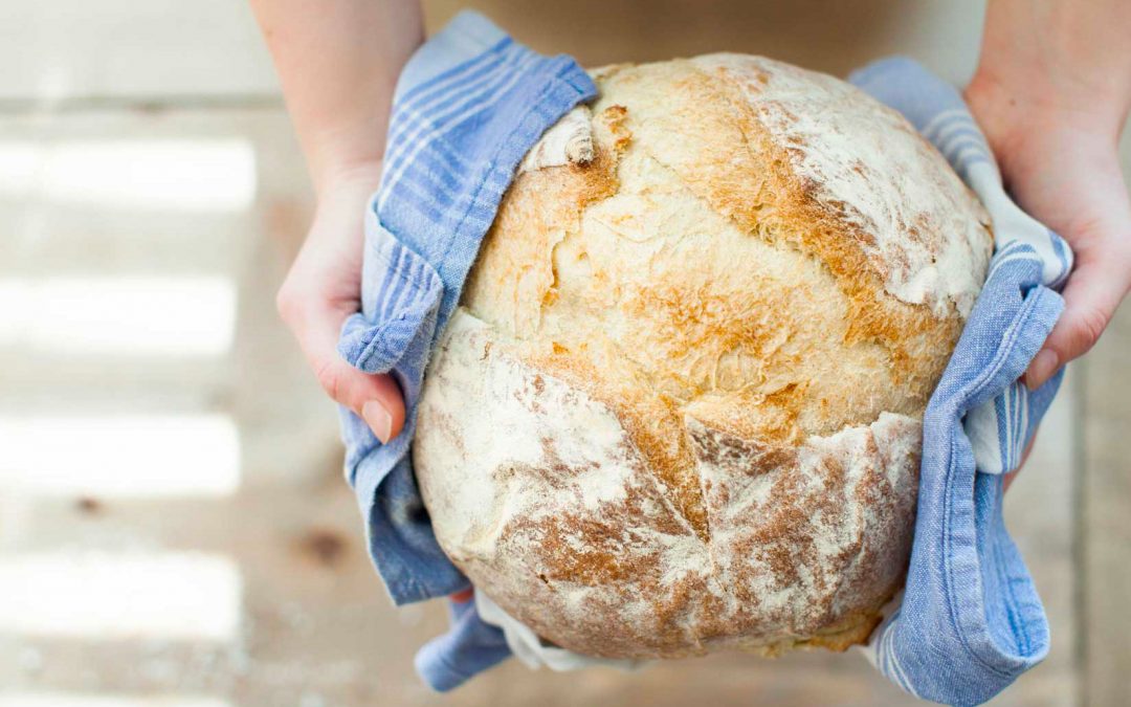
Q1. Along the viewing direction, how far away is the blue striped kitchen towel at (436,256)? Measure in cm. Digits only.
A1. 57.4

